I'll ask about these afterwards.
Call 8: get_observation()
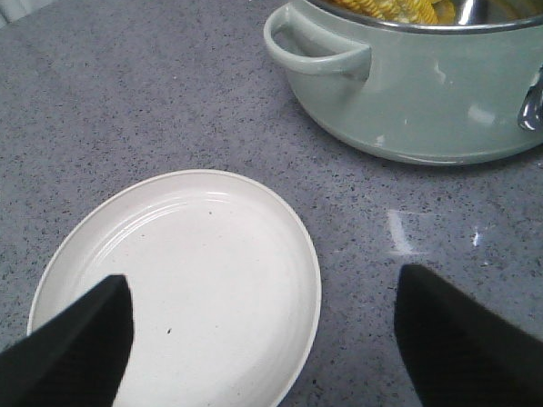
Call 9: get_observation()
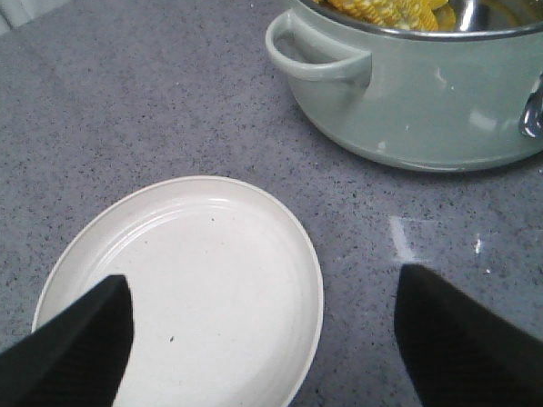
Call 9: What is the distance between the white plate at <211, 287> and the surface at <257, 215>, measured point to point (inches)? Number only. 2.4
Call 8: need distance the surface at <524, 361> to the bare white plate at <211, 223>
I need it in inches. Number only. 11.1
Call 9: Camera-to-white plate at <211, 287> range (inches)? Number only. 12.6
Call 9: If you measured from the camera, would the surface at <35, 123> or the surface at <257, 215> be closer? surface at <257, 215>
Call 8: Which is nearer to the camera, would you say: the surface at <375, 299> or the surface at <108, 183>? surface at <375, 299>
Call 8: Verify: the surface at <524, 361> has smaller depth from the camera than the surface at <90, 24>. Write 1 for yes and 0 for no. 1
